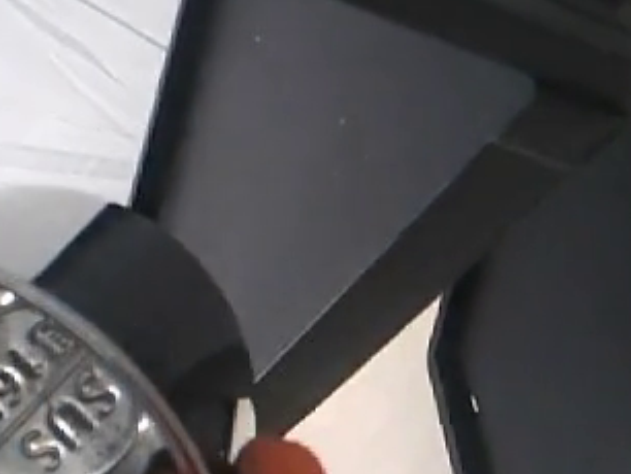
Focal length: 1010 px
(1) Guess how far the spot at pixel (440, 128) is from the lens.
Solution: Estimated at 22.2 cm.
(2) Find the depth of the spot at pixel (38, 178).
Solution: The camera is 77.5 cm from the spot at pixel (38, 178).
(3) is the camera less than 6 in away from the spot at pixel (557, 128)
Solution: no
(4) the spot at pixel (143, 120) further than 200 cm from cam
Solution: no
